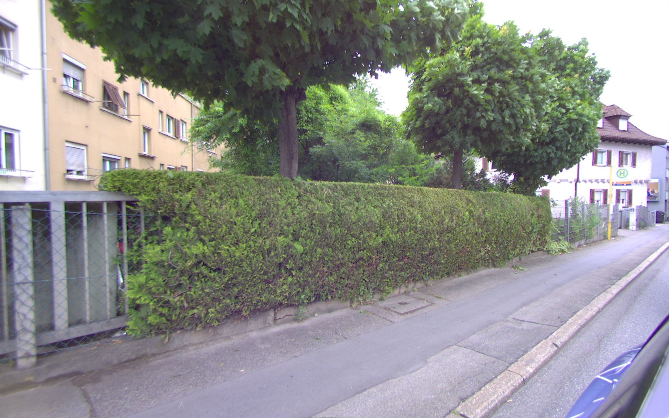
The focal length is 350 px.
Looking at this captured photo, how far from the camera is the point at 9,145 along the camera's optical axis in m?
10.2

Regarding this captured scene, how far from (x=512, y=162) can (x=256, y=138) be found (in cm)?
823

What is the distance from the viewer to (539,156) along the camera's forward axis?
9.05m

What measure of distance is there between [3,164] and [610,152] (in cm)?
3446

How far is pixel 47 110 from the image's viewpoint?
11187 millimetres

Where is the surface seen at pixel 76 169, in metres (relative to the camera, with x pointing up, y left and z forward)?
(1.18, 8.89, 12.11)

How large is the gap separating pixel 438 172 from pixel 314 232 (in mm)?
9465

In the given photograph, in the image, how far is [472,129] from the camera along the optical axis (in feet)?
21.3

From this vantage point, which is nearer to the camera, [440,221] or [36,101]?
[440,221]

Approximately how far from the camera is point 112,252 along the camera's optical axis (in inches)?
116

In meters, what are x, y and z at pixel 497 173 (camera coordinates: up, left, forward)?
(0.99, -5.57, 11.47)

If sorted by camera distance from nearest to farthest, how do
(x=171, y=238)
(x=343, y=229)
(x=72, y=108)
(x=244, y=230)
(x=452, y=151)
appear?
(x=171, y=238) → (x=244, y=230) → (x=343, y=229) → (x=452, y=151) → (x=72, y=108)

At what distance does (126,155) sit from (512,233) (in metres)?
16.2

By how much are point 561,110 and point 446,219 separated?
5453 millimetres

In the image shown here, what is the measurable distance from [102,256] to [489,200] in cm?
663

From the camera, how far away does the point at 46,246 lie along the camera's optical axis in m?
2.66

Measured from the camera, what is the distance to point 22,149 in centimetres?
1031

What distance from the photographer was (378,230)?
4732mm

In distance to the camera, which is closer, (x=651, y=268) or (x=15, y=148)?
(x=651, y=268)

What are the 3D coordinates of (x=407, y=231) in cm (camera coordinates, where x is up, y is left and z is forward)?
(-37, -115, 512)

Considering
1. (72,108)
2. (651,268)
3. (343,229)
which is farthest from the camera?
(72,108)

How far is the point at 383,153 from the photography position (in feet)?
41.7

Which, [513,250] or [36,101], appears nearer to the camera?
[513,250]
